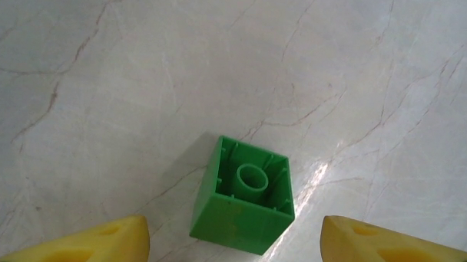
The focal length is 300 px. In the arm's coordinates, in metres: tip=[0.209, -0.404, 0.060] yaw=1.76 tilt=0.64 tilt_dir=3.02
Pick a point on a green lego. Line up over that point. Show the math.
Green lego: at (243, 211)
Spot straight below the gripper: (226, 223)
Gap right in the image ≈ 0.005 m
Gap up in the image ≈ 0.004 m
Image right, in the arm's axes = (cos(yaw), sin(yaw)) = (cos(1.76), sin(1.76)) = (-0.188, 0.982)
Image up, in the arm's axes = (-sin(yaw), cos(yaw)) = (-0.982, -0.188)
Move = gap right × image right + gap up × image up = 0.005 × (-0.188, 0.982) + 0.004 × (-0.982, -0.188) = (-0.005, 0.004) m
New position = tip + move = (0.209, -0.404) + (-0.005, 0.004) = (0.204, -0.400) m
Distance to move = √((-0.005)² + 0.004²) = 0.006 m
Already lined up (within 0.02 m)? 0.006 < 0.02, so yes
